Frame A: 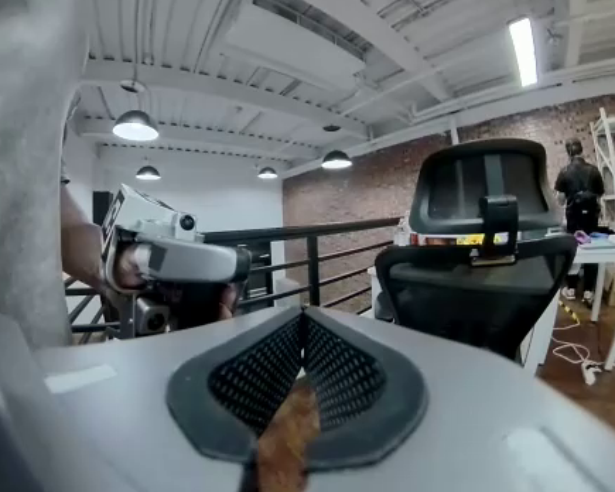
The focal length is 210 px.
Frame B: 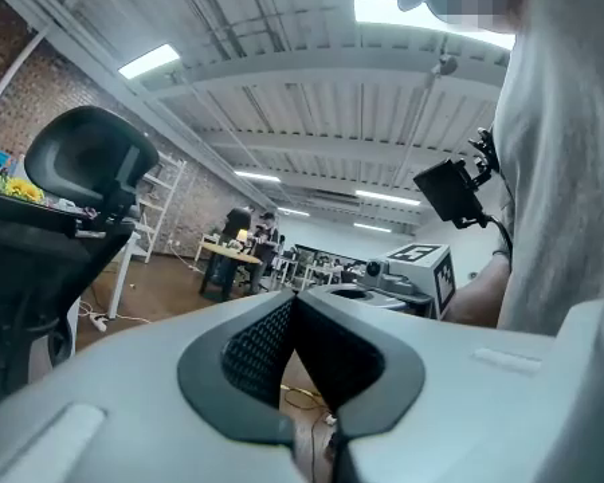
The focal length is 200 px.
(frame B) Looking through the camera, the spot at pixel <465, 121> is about 1.81 meters away.
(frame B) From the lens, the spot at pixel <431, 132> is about 2.22 meters away.
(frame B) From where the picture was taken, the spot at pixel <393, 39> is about 1.13 meters away.
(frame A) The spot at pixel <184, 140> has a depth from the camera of 3.58 meters.
